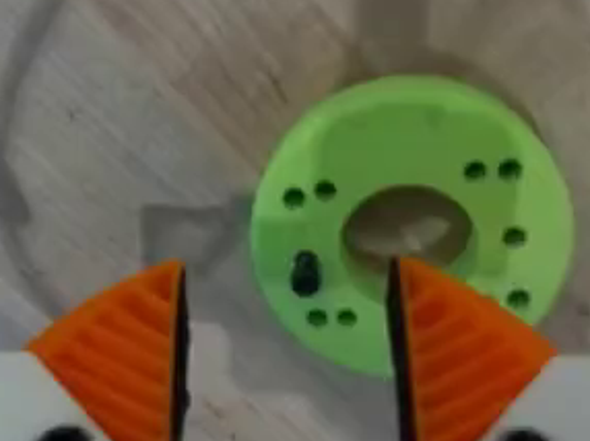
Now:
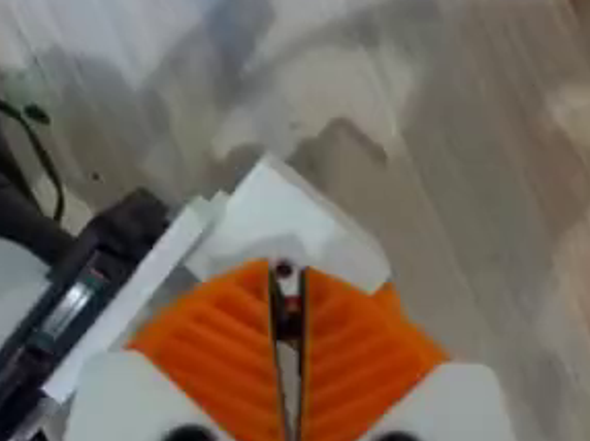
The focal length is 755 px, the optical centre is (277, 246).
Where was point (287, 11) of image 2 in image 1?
out of view
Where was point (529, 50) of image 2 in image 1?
out of view
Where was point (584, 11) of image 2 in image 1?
out of view
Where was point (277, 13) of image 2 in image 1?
out of view
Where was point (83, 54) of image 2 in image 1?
out of view
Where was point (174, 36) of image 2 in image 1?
out of view
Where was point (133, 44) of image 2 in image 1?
out of view
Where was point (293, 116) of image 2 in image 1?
out of view
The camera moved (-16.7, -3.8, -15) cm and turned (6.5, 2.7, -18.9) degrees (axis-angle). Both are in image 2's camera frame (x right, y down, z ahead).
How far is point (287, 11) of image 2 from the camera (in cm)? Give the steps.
In image 1: out of view, so can't triangulate
Depth by eye ~ 36.4 cm
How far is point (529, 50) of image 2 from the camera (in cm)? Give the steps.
In image 1: out of view, so can't triangulate
Depth by eye ~ 34.7 cm
